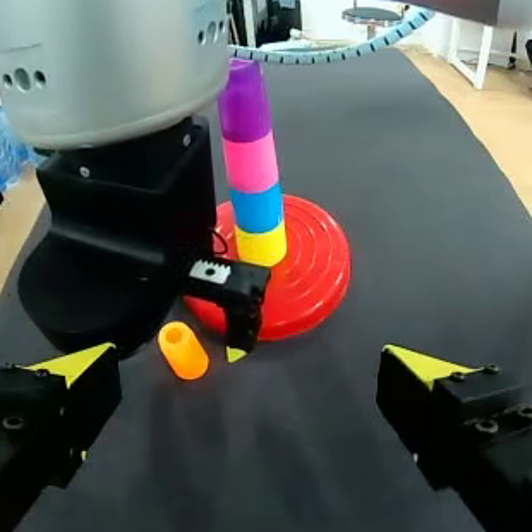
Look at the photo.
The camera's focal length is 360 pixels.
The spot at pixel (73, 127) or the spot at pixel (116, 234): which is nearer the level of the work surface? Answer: the spot at pixel (116, 234)
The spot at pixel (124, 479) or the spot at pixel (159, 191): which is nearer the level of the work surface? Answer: the spot at pixel (124, 479)
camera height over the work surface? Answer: ~295 millimetres
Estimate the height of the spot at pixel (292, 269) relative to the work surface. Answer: ~25 millimetres
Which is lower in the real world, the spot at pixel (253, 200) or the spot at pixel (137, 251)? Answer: the spot at pixel (253, 200)
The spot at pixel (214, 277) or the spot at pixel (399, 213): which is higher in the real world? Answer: the spot at pixel (214, 277)
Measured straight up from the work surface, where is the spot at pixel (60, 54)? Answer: ~274 millimetres
